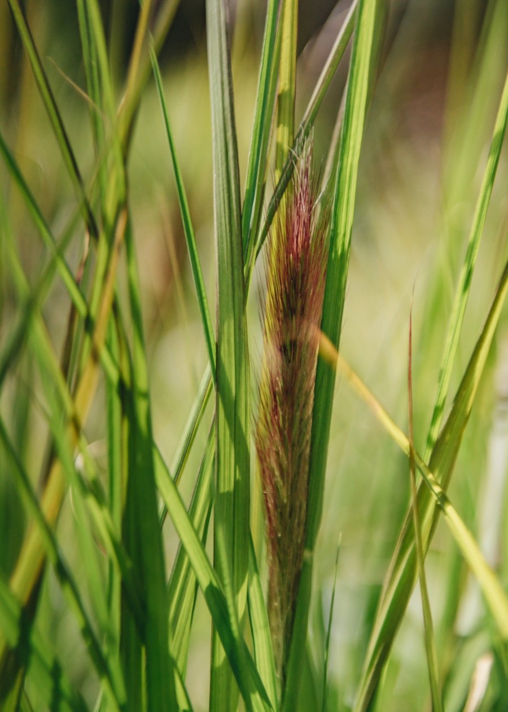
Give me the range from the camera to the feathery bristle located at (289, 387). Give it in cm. 15.1
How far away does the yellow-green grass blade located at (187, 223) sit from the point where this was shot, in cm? 15.9
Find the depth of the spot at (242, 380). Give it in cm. 15.8
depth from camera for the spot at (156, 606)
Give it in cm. 15.1
